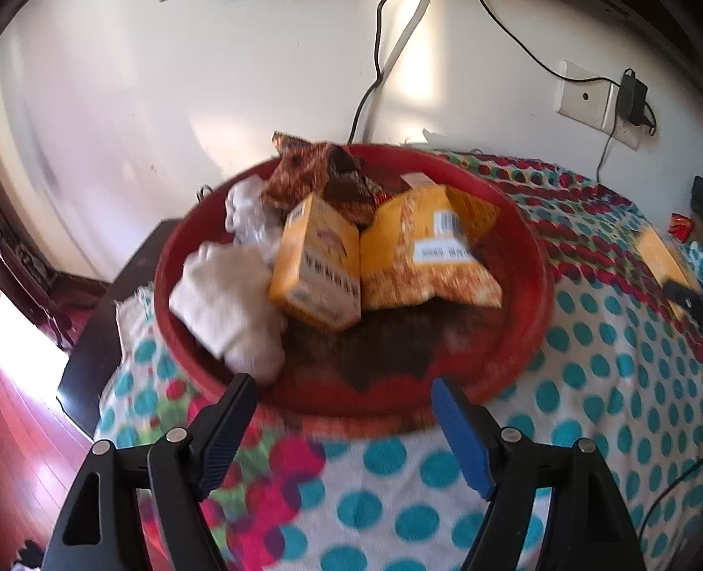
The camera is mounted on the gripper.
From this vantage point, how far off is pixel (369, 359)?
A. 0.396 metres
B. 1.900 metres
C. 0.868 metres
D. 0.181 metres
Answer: D.
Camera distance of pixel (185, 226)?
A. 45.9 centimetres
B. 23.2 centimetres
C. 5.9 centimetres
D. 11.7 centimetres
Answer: B.
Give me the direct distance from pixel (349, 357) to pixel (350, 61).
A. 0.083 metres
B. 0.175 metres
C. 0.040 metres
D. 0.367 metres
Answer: D.
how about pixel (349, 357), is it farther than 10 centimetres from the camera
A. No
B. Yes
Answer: B.
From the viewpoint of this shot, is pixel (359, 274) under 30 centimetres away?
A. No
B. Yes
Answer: B.
